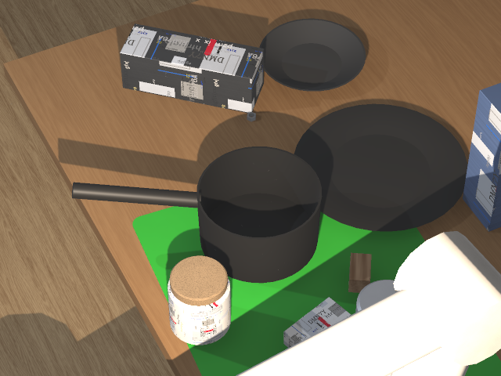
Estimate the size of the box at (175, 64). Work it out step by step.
True size ~ 22.1 cm
Edge pixels: (119, 53), (263, 82)
Size in the image = sqrt((263 - 119)**2 + (82 - 53)**2) = 147 px
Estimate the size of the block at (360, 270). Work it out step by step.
True size ~ 5.3 cm
Edge pixels: (359, 292), (361, 254)
Size in the image = sqrt((361 - 359)**2 + (292 - 254)**2) = 38 px
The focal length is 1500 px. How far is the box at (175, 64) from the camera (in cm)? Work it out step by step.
Distance from the camera = focal length * true size / size in the image = 1500 * 22.1 / 147 = 225.5 cm
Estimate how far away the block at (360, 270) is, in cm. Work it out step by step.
Distance from the camera = focal length * true size / size in the image = 1500 * 5.3 / 38 = 209.2 cm
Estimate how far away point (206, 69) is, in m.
2.230
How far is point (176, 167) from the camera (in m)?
2.197
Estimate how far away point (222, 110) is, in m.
2.275
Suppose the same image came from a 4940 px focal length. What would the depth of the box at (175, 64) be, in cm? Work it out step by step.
Distance from the camera = focal length * true size / size in the image = 4940 * 22.1 / 147 = 742.7 cm
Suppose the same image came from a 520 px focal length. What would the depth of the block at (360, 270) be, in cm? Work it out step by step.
Distance from the camera = focal length * true size / size in the image = 520 * 5.3 / 38 = 72.5 cm
